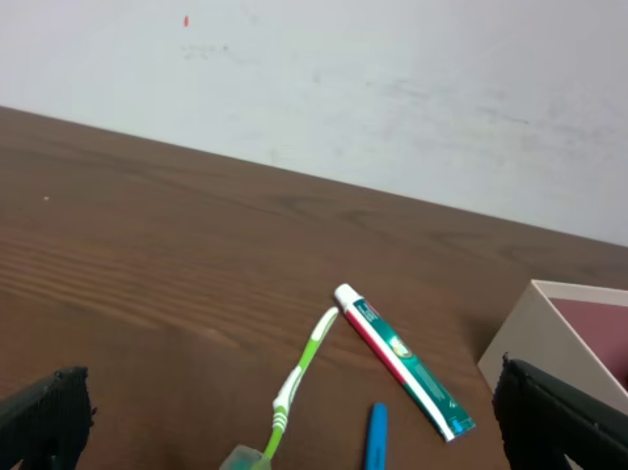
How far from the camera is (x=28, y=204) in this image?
407 mm

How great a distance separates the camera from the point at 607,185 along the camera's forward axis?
0.609m

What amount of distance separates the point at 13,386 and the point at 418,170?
528mm

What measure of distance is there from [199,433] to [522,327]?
0.234 m

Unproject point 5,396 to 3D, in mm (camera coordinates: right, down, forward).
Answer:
(-185, 97, 241)

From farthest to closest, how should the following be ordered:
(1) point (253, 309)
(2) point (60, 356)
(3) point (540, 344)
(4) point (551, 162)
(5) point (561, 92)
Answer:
1. (4) point (551, 162)
2. (5) point (561, 92)
3. (1) point (253, 309)
4. (3) point (540, 344)
5. (2) point (60, 356)

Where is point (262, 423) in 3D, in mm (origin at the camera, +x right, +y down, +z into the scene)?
(-33, 120, 269)

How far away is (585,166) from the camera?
59.8 centimetres

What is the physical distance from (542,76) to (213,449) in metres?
0.557

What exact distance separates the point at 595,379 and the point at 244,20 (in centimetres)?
51.2

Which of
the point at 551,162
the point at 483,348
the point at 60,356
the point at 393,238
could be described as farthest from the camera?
the point at 551,162

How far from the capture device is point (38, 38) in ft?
1.802

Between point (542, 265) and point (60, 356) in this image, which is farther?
point (542, 265)

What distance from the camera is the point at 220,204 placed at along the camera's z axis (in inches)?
19.41

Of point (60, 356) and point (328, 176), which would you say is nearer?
point (60, 356)

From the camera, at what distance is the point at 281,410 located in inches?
10.70

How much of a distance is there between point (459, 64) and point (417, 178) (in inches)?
6.18

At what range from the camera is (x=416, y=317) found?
398mm

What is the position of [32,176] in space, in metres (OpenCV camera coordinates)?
(-0.315, -0.066, 0.453)

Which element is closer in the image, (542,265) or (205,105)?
(542,265)

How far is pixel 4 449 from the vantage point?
65mm

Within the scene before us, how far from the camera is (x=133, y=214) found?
43.6 cm

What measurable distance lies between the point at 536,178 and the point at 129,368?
22.49 inches
